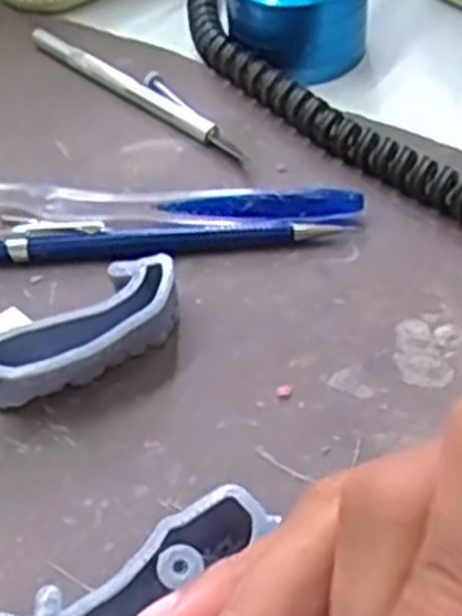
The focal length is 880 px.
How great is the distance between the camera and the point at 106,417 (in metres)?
0.255

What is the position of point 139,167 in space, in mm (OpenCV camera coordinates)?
(-35, -53, 335)

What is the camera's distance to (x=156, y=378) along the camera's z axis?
0.864ft

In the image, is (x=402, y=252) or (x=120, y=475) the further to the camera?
(x=402, y=252)

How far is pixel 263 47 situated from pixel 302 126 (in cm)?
4.9

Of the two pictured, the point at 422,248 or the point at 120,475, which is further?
the point at 422,248

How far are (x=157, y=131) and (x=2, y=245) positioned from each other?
0.086 metres

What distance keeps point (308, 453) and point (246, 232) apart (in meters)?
0.088

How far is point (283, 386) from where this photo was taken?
0.256 metres

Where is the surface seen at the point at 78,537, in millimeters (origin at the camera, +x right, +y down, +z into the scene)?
(-40, 60, 229)

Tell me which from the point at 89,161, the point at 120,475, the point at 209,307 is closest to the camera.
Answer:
the point at 120,475

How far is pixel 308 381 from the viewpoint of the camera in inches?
10.19

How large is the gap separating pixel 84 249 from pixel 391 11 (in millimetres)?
194

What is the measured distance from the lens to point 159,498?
0.770ft

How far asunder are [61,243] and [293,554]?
7.18 inches

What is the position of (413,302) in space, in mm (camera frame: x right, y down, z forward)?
(57, -1, 278)

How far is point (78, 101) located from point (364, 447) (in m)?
0.204

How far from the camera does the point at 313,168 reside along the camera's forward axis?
33.2cm

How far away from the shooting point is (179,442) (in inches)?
9.70

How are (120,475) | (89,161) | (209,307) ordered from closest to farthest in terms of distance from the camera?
(120,475)
(209,307)
(89,161)

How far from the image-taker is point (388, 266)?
0.290 m

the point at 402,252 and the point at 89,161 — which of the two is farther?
the point at 89,161

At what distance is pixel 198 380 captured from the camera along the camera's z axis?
0.261 meters
